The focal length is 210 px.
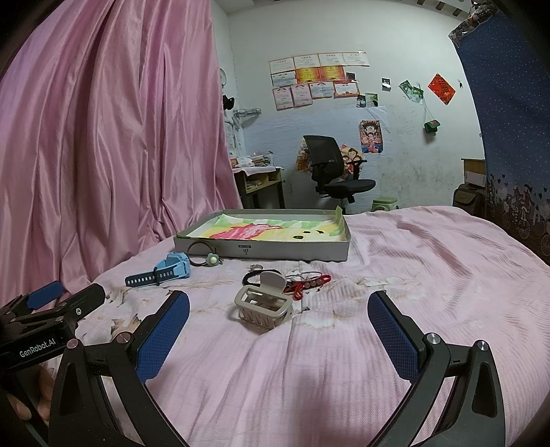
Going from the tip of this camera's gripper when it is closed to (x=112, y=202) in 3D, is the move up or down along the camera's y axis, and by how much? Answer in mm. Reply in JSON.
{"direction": "up", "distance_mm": 121}

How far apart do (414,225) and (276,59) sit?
2441 mm

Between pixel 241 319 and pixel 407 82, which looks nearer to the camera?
pixel 241 319

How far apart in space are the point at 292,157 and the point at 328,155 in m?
0.452

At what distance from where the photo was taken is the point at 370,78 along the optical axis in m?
1.678

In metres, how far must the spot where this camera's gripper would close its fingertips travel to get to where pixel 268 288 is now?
0.104

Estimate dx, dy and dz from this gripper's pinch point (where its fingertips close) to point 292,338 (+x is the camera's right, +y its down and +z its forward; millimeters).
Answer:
(12, 57, 39)

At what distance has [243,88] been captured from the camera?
6.646ft

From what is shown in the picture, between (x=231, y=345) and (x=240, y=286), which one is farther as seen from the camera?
(x=240, y=286)

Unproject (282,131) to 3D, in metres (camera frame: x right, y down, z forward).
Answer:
(0.057, -1.082, 2.105)

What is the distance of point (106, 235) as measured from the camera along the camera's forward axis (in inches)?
18.23

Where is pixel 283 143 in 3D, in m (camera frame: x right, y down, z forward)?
(0.065, -0.950, 2.142)

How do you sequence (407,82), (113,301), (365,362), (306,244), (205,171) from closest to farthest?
(365,362), (113,301), (306,244), (205,171), (407,82)

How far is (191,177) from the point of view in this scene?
1067 mm

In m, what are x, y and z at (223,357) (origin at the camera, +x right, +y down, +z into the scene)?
(-0.045, 0.106, 0.151)

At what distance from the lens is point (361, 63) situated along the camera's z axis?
1633 millimetres

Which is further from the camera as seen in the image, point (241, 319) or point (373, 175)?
point (373, 175)

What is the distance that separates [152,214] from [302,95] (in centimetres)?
193.9

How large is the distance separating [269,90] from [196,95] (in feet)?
3.880

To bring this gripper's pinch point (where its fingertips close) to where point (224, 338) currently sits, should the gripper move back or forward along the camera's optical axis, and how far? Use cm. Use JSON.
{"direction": "forward", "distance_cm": 4.7}

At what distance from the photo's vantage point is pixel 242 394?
0.116 metres

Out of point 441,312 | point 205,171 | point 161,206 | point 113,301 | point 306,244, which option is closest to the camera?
point 441,312

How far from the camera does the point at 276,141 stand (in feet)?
7.070

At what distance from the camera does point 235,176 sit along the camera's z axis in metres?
1.174

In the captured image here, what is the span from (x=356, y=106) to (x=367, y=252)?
210.9cm

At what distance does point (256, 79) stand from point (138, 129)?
193.9 centimetres

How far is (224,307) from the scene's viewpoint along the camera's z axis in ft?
0.746
